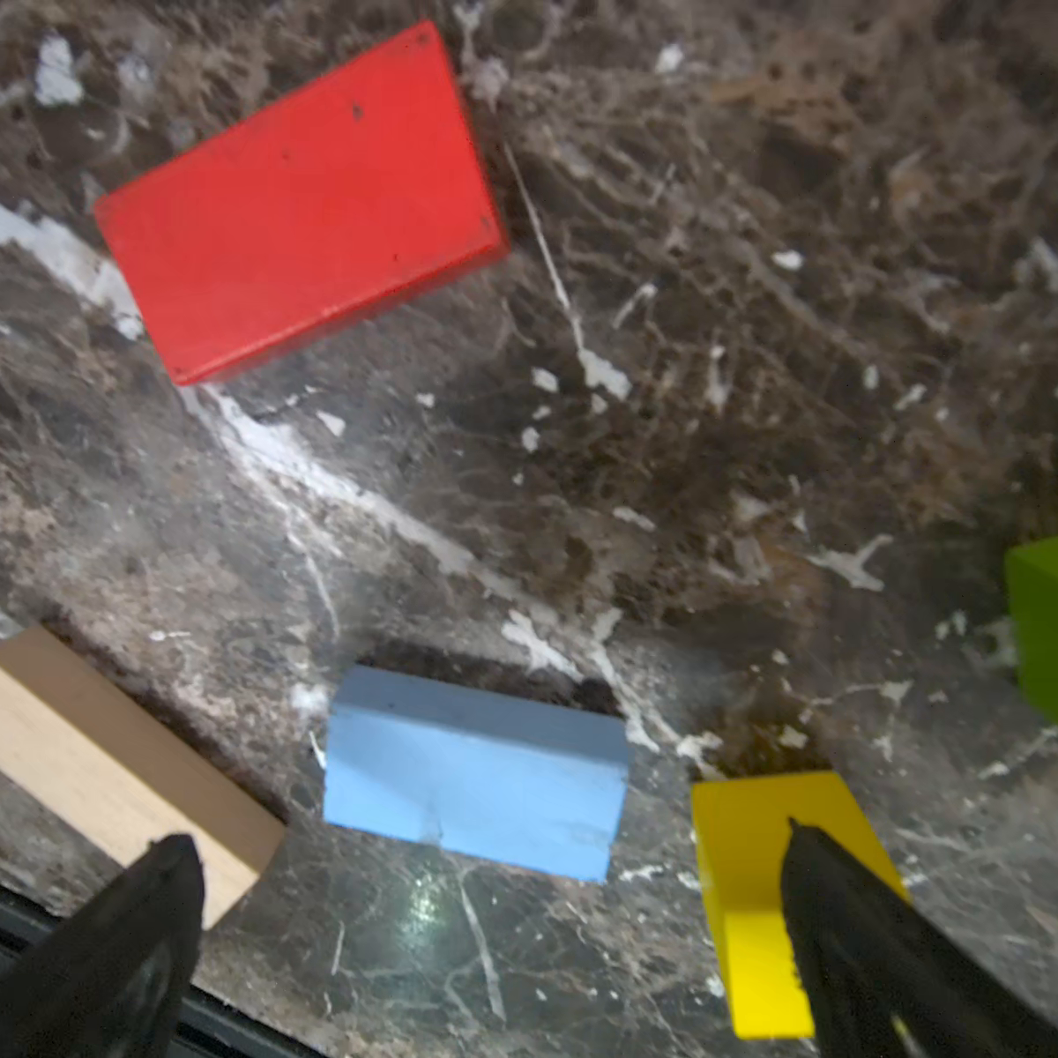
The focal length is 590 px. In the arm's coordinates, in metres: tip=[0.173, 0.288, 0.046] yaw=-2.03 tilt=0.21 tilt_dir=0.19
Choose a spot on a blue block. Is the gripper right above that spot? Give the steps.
Blue block: at (479, 773)
Spot straight below the gripper: (508, 766)
Gap right in the image ≈ -0.005 m
Gap up in the image ≈ -0.003 m
Image right, in the arm's axes = (cos(yaw), sin(yaw)) = (cos(-2.03), sin(-2.03)) = (-0.443, -0.896)
Image up, in the arm's axes = (-sin(yaw), cos(yaw)) = (0.896, -0.443)
Move = gap right × image right + gap up × image up = -0.005 × (-0.443, -0.896) + (-0.003) × (0.896, -0.443) = (0.000, 0.006) m
Goal = tip + move = (0.173, 0.288) + (0.000, 0.006) = (0.173, 0.294) m
Distance to move = √(0.000² + 0.006²) = 0.006 m
Lined up (within 0.02 m)? 0.006 < 0.02, so yes
